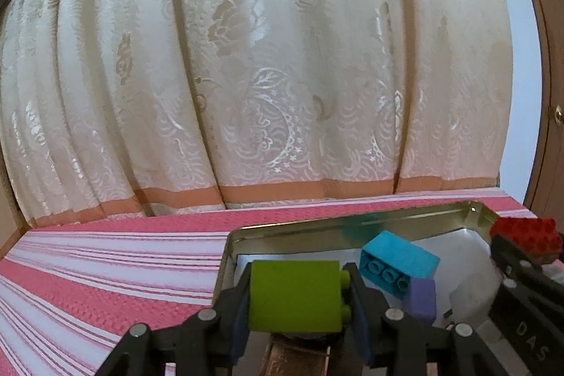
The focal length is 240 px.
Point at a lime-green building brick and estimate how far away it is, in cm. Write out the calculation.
Pixel: (295, 297)
Opposite edges: (250, 296), (342, 297)
Apparent size = sqrt((342 - 250)^2 + (297 - 296)^2) = 92 px
Actual size ≈ 3.7 cm
Distance from the camera = focal length * actual size / apparent size = 240 * 3.7 / 92 = 9.7 cm
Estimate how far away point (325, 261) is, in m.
0.102
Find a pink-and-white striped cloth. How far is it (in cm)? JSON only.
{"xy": [152, 277], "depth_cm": 22.7}
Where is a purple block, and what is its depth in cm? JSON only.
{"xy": [419, 300], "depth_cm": 13.8}
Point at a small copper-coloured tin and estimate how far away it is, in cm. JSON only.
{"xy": [293, 371], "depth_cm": 12.2}
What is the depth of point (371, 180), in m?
0.354
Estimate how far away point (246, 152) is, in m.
0.319
